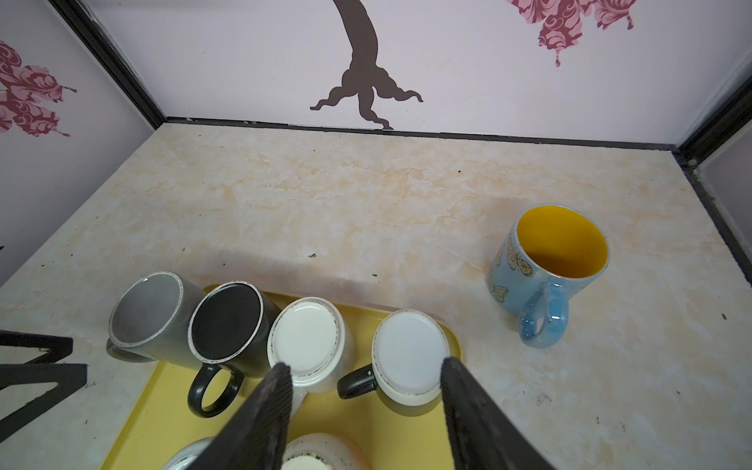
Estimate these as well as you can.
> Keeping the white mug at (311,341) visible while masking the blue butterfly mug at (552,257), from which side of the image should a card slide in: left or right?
right
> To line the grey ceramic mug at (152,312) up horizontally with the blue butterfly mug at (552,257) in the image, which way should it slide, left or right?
right
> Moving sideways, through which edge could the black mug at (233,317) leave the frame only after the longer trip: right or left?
right
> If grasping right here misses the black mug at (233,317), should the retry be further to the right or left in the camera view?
left
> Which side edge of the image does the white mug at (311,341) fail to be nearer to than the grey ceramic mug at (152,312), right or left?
left
